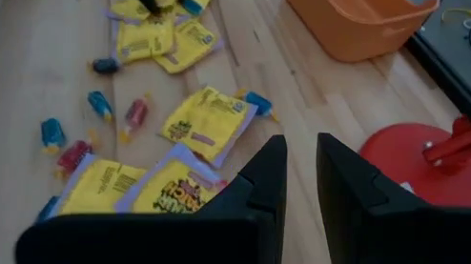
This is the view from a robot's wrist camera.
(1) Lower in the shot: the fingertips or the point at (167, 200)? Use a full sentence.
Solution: In the shot, the point at (167, 200) appears lower than the fingertips.
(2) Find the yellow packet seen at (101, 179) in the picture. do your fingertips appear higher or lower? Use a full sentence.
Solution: In the picture, the fingertips appear higher than the yellow packet seen at (101, 179).
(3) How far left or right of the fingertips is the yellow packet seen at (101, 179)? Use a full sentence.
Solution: Measured left/right from the fingertips, the yellow packet seen at (101, 179) sits 15.4 centimetres left.
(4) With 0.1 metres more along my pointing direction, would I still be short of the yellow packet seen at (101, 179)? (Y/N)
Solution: Y
